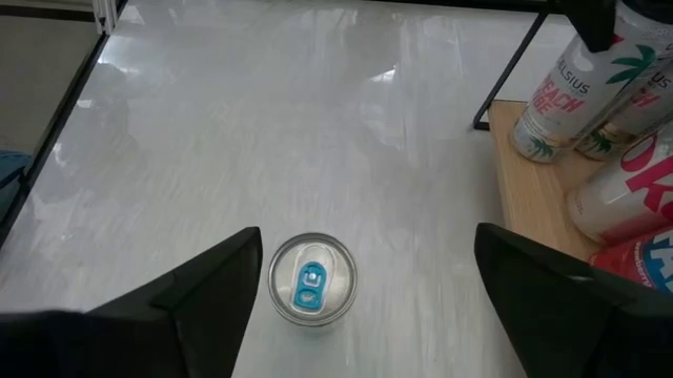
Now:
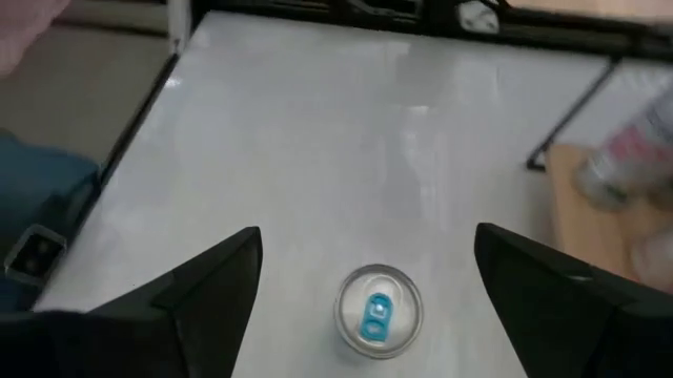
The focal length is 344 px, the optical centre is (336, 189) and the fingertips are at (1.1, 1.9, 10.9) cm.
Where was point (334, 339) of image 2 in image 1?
[273, 313]
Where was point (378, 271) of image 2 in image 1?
[312, 240]
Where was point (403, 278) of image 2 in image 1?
[336, 244]
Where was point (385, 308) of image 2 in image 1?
[318, 275]
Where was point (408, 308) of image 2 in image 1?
[342, 272]
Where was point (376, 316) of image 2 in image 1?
[310, 285]
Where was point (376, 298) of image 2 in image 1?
[310, 267]
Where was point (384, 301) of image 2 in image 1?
[318, 269]
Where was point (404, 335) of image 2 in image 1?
[340, 299]
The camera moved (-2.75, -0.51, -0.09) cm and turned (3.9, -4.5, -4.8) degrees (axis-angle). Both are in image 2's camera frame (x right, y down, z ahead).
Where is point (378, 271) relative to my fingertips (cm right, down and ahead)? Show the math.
In image 1: (312, 240)
Lens distortion: small
Without the rotation = (312, 240) rotated by (-3.9, 4.5, 4.8) degrees = (334, 263)
Parallax in x = 334 - 378 = -44 px
Pixels from centre = 334 - 336 = -2 px
Depth = (focal length · move right - pixels from centre · move ahead) / parallax = (344 · (-2.75) - (-2) · (-0.09)) / (-44) = (-946 - 0.18) / (-44) = -946.18 / (-44) = 21.5 cm
Right of the camera = (x - centre x) · depth / focal length = (378 - 336) · 21.5 / 344 = 2.6 cm
Down from the camera = (y - centre y) · depth / focal length = (271 - 189) · 21.5 / 344 = 5.1 cm
From the fingertips = (right, down, depth) - fingertips = (2.6, 5.1, 21.5) - (1.1, 1.9, 10.9) = (1.5, 3.2, 10.6) cm
Would closing now pinch that exact spot? no
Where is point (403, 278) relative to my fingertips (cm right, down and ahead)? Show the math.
In image 1: (336, 244)
Lens distortion: small
Without the rotation = (336, 244) rotated by (-3.9, 4.5, 4.8) degrees = (358, 269)
Parallax in x = 358 - 403 = -45 px
Pixels from centre = 358 - 336 = 22 px
Depth = (focal length · move right - pixels from centre · move ahead) / parallax = (344 · (-2.75) - 22 · (-0.09)) / (-45) = (-946 - (-1.98)) / (-45) = -944.02 / (-45) = 21.0 cm
Right of the camera = (x - centre x) · depth / focal length = (403 - 336) · 21.0 / 344 = 4.1 cm
Down from the camera = (y - centre y) · depth / focal length = (278 - 189) · 21.0 / 344 = 5.4 cm
From the fingertips = (right, down, depth) - fingertips = (4.1, 5.4, 21.0) - (1.1, 1.9, 10.9) = (3.0, 3.5, 10.1) cm
Would closing now pinch that exact spot? no
